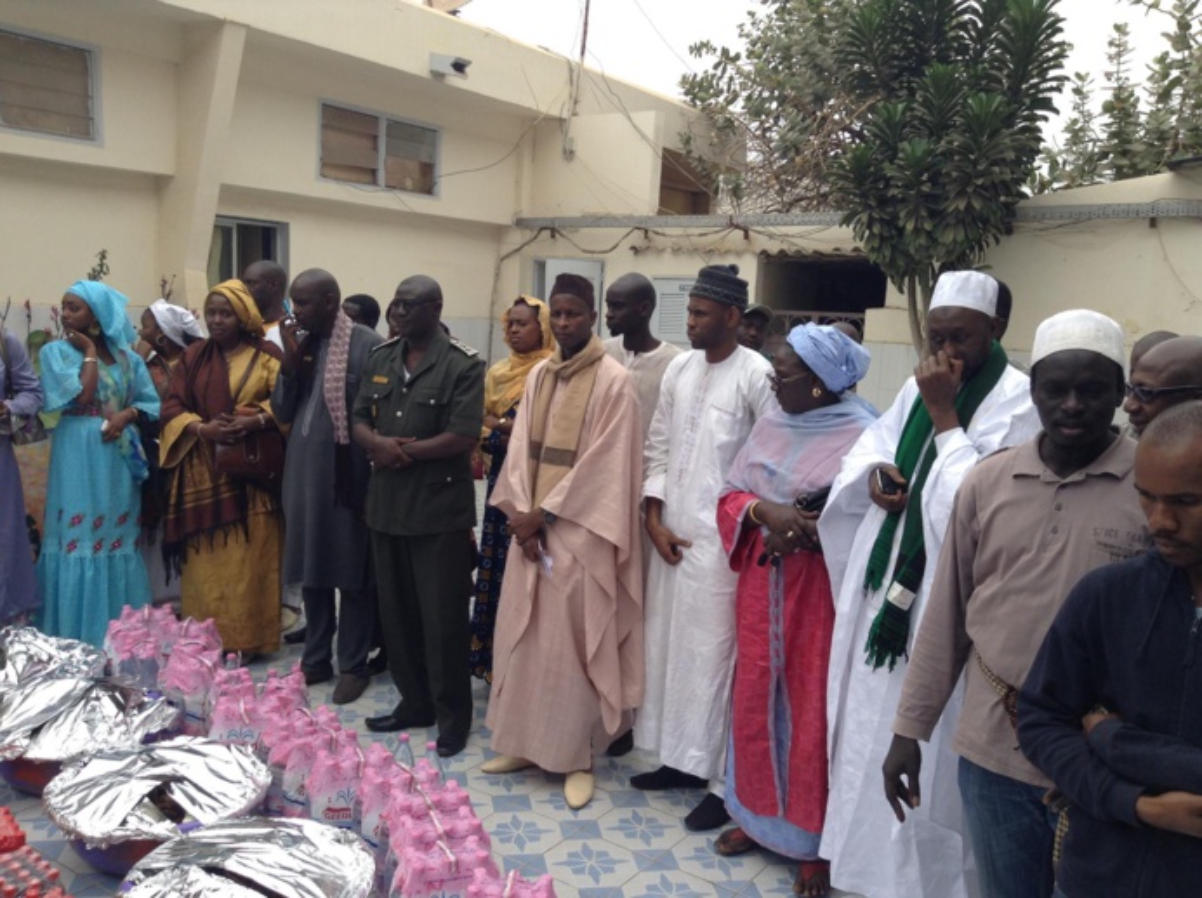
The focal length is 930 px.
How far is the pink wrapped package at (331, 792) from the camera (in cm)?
288.3
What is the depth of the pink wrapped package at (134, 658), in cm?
381.1
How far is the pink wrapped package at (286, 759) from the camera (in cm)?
305.5
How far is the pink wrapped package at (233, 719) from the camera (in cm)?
327.1
